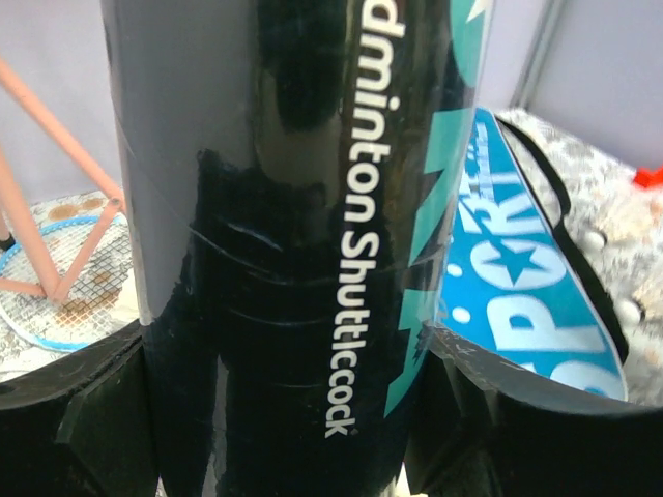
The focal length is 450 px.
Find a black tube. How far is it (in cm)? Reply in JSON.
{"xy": [284, 95], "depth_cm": 5.6}
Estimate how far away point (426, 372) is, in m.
0.10
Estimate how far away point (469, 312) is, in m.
0.47
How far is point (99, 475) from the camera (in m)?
0.08
